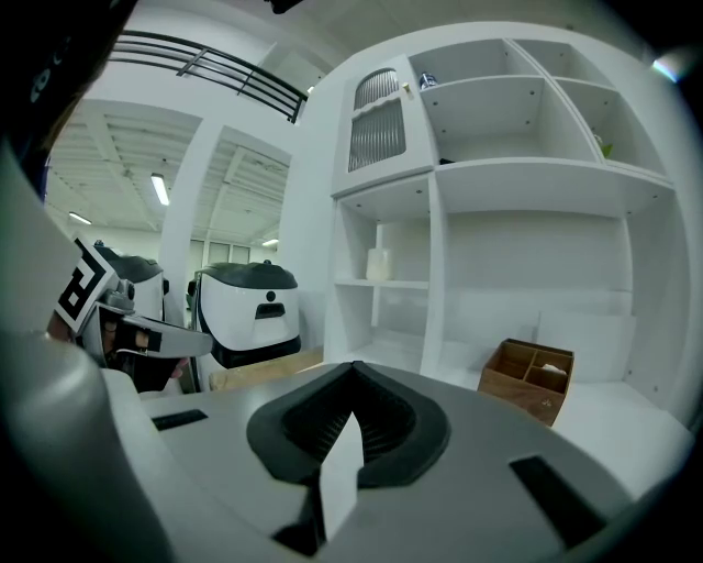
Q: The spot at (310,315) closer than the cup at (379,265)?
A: no
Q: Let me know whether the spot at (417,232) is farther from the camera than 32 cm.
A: yes
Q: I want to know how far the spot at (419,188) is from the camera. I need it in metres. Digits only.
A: 0.355
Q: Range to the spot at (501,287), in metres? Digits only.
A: 0.411
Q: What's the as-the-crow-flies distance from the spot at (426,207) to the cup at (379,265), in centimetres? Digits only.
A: 22.6
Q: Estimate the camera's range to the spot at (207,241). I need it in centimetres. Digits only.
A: 449.8
